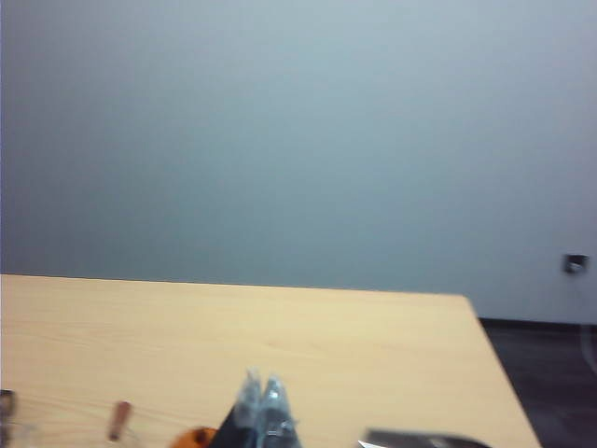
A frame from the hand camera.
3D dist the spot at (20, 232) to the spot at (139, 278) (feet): 1.6
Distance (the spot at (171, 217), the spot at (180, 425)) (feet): 4.3
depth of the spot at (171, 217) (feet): 5.7
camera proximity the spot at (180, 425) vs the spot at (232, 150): spot at (180, 425)
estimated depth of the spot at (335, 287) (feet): 6.3
